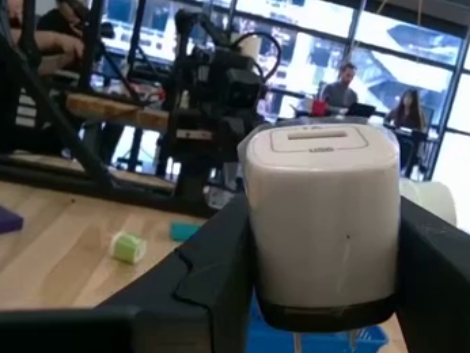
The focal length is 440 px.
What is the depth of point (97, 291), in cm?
47.6
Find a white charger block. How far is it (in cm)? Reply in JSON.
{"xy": [321, 167], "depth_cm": 8.2}
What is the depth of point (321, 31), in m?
4.115
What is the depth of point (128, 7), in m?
3.576
